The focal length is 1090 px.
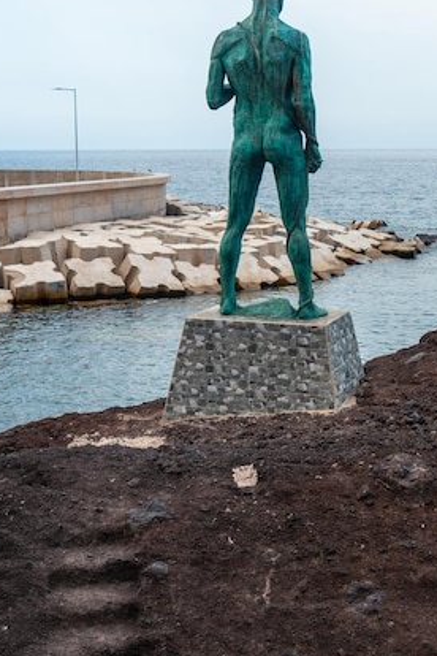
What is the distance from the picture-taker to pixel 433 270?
105 ft

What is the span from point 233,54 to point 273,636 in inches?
190

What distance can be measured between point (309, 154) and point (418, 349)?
2622 millimetres

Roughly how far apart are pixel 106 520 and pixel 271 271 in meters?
19.1

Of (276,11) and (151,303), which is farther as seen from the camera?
(151,303)

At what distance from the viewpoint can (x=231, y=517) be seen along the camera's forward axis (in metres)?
6.83

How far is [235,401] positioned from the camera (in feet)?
29.8

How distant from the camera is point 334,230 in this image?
3559 centimetres

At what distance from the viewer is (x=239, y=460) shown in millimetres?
7452

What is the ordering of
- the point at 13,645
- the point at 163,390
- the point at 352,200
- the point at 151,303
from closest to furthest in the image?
the point at 13,645
the point at 163,390
the point at 151,303
the point at 352,200

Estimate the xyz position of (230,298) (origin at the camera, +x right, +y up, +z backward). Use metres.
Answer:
(0.10, 0.25, -9.33)

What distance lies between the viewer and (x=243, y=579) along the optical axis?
6471 mm

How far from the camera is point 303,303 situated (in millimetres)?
9204

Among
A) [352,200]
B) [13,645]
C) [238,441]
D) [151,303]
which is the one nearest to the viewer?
[13,645]

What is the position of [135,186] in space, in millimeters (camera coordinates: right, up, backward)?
(-2521, 4300, -33092)

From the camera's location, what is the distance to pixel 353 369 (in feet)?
31.5

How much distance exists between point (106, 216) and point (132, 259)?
22.6 ft

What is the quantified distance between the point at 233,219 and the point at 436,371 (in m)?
2.24

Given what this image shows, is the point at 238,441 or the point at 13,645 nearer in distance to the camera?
the point at 13,645

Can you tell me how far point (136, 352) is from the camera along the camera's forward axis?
1773 cm

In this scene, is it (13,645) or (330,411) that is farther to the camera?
(330,411)

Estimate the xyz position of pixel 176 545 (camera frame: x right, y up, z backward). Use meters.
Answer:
(-0.26, -1.33, -6.67)

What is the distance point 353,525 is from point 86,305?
646 inches
